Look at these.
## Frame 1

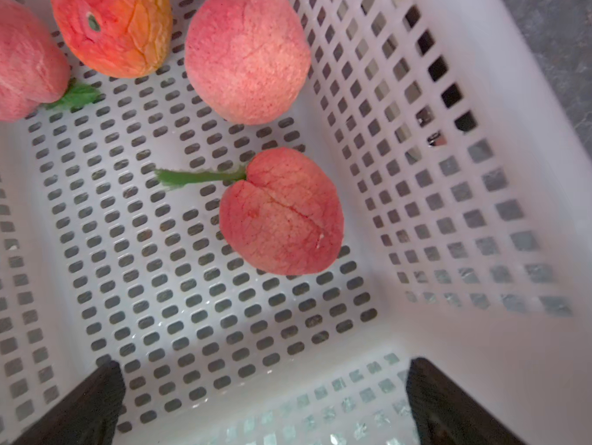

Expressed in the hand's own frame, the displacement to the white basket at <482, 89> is 2.8 in right, 3.1 in up and 1.5 in forward.
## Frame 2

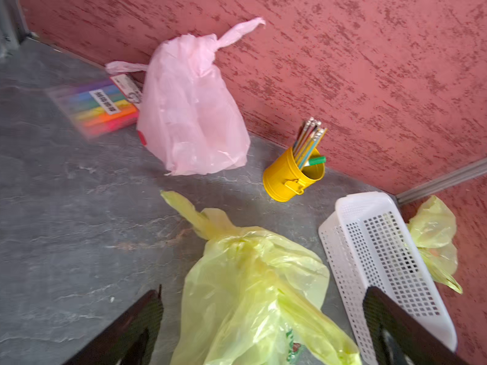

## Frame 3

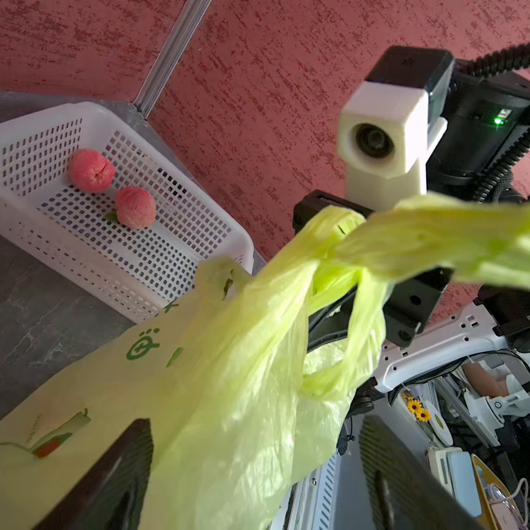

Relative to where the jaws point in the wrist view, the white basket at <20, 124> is 2.6 in up.
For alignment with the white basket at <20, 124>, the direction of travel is left.
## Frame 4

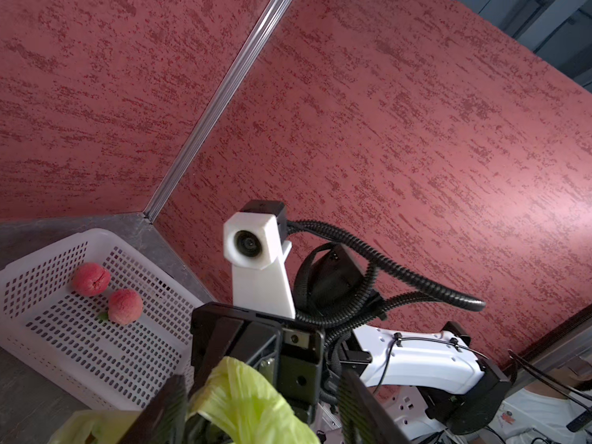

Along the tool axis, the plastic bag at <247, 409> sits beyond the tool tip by 0.7 in.
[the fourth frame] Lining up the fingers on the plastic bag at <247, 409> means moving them 0.3 in left and 1.7 in down.
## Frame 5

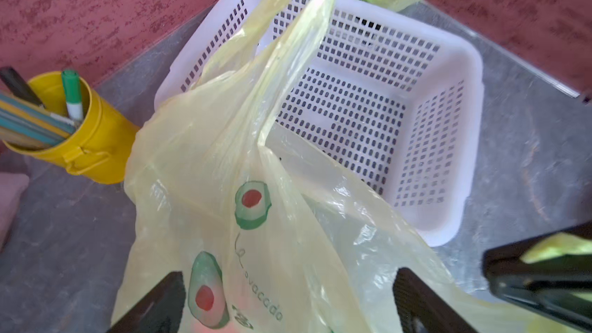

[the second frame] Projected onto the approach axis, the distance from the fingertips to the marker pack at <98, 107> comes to 12.0 in.
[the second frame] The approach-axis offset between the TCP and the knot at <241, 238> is 5.1 in.
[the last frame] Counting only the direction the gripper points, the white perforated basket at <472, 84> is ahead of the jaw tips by 9.1 in.
